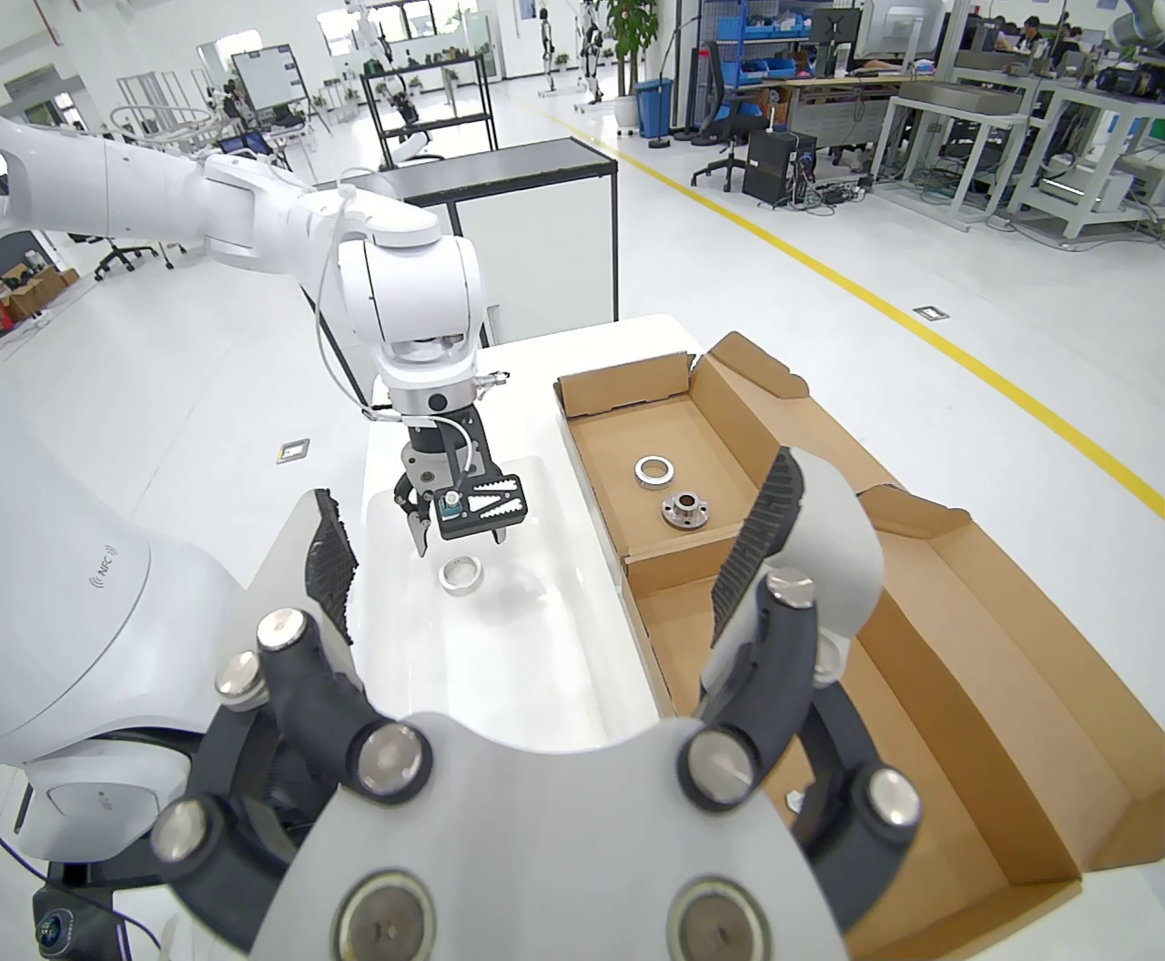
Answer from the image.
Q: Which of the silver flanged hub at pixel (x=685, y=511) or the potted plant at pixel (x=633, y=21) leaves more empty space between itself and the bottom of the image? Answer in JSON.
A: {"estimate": "the potted plant"}
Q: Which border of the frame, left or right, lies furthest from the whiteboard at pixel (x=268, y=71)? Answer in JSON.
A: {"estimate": "right"}
